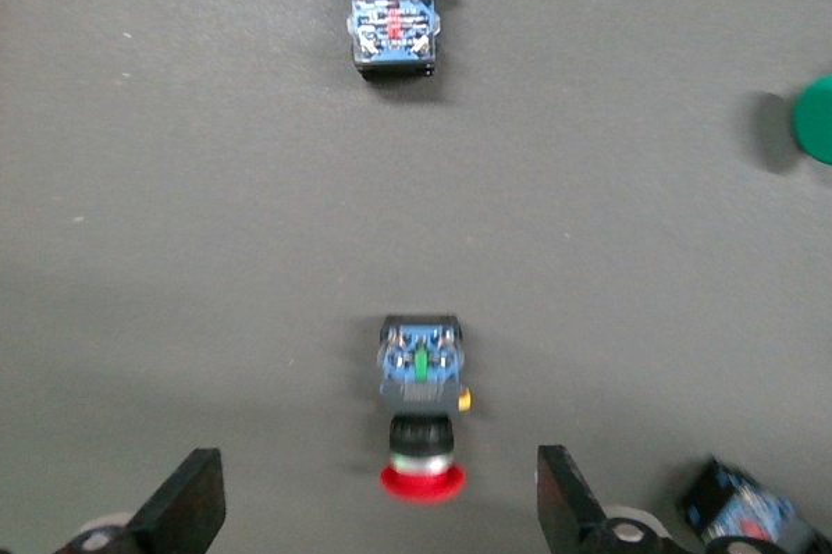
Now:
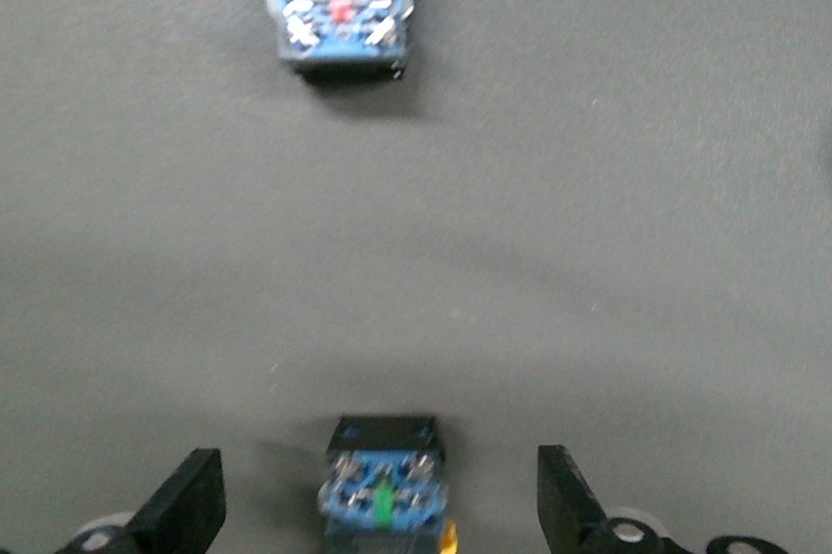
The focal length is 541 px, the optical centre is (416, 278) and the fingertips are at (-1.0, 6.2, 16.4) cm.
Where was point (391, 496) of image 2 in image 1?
[426, 358]
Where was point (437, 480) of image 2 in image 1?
[458, 350]
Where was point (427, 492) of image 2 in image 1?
[451, 355]
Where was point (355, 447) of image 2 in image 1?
[399, 323]
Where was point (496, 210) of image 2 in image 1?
[497, 167]
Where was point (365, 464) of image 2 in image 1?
[407, 336]
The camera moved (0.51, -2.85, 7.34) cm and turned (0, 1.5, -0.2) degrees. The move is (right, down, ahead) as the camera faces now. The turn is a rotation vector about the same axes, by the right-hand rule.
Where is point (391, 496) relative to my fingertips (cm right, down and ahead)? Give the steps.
Match in image 1: (426, 358)
Lens distortion: small
Without the rotation = (426, 358) rotated by (0, -1.5, 0.2) degrees = (412, 358)
Parallax in y = 358 - 496 = -138 px
Pixels from centre = 358 - 278 = 80 px
Depth = (focal length · move down - pixels from centre · move ahead) / parallax = (541 · (-2.85) - 80 · 7.34) / (-138) = (-1541.85 - 587.2) / (-138) = -2129.05 / (-138) = 15.4 cm
Right of the camera = (x - centre x) · depth / focal length = (391 - 416) · 15.4 / 541 = -0.7 cm
Down from the camera = (y - centre y) · depth / focal length = (496 - 278) · 15.4 / 541 = 6.2 cm
Offset = (right, down, depth) - fingertips = (-0.7, 6.2, 15.4) - (-1.0, 6.2, 16.4) = (0.3, 0.0, -1.0) cm
Would closing now pinch that exact spot? yes
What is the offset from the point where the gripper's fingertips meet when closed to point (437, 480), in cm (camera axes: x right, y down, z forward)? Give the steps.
Match in image 1: (458, 350)
Lens distortion: small
Without the rotation = (458, 350) rotated by (0, -1.5, 0.2) degrees = (444, 350)
Parallax in y = 350 - 480 = -130 px
Pixels from centre = 350 - 278 = 72 px
Depth = (focal length · move down - pixels from centre · move ahead) / parallax = (541 · (-2.85) - 72 · 7.34) / (-130) = (-1541.85 - 528.48) / (-130) = -2070.33 / (-130) = 15.9 cm
Right of the camera = (x - centre x) · depth / focal length = (437 - 416) · 15.9 / 541 = 0.6 cm
Down from the camera = (y - centre y) · depth / focal length = (480 - 278) · 15.9 / 541 = 5.9 cm
Offset = (right, down, depth) - fingertips = (0.6, 5.9, 15.9) - (-1.0, 6.2, 16.4) = (1.6, -0.3, -0.5) cm
Would closing now pinch that exact spot? yes
